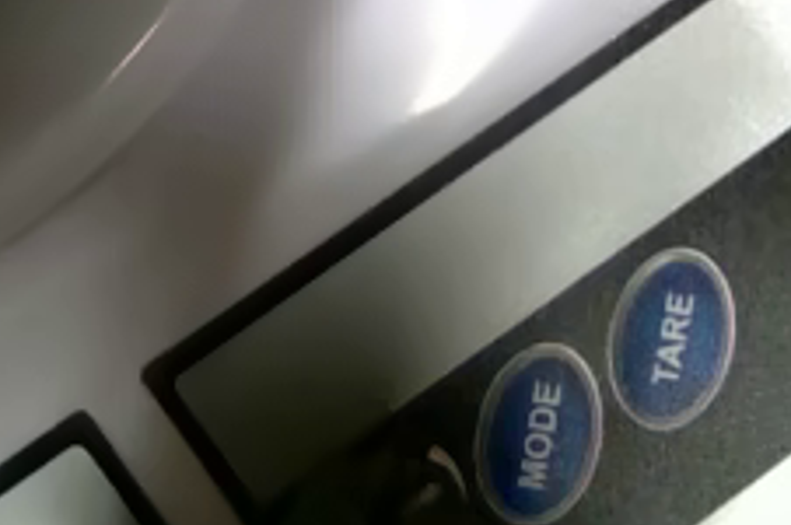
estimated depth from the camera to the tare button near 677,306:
10 centimetres
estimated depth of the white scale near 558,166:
10 centimetres
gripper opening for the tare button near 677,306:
1 centimetre
